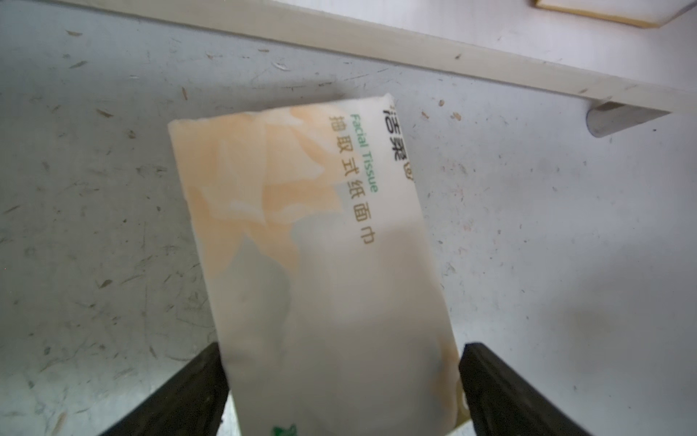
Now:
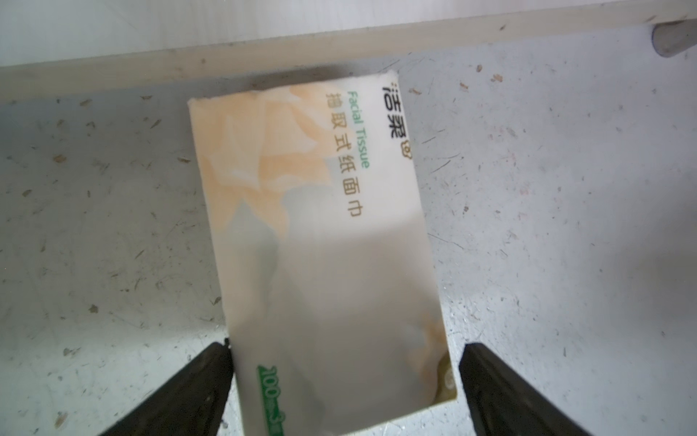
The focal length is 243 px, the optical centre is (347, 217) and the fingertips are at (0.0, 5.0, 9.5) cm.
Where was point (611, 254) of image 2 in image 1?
[538, 303]
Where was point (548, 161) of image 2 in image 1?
[492, 203]
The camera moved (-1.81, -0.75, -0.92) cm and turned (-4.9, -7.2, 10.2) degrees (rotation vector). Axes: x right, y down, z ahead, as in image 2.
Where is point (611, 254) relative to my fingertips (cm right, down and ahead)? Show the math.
Same point in image 1: (538, 303)
Lens distortion: small, but non-square pixels can throw off triangulation
Estimated depth ~ 16.8 cm
Right of the camera ~ 18.3 cm
Down from the camera ~ 2.4 cm
From the fingertips = (right, down, depth) - fingertips = (18.3, 2.4, 16.8) - (0.0, 5.0, 9.5) = (18.3, -2.6, 7.3) cm
Would the fingertips close on that exact spot? no
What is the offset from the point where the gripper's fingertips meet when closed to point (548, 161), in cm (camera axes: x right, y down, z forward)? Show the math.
Same point in image 1: (492, 203)
Lens distortion: small
Without the rotation = (492, 203) rotated by (4.9, 7.2, -10.2) degrees = (532, 149)
Shift in x = 532 - 548 = -16 px
Pixels from centre = 532 - 347 = 185 px
Depth = (focal length * move right - pixels from centre * move ahead) / shift = (243 * (-1.81) - 185 * (-0.92)) / (-16) = (-439.83 - (-170.2)) / (-16) = -269.63 / (-16) = 16.9 cm
Right of the camera ~ 14.0 cm
Down from the camera ~ -3.6 cm
From the fingertips = (right, down, depth) - fingertips = (14.0, -3.6, 16.9) - (0.0, 5.0, 9.5) = (14.0, -8.6, 7.4) cm
Would the fingertips close on that exact spot? no
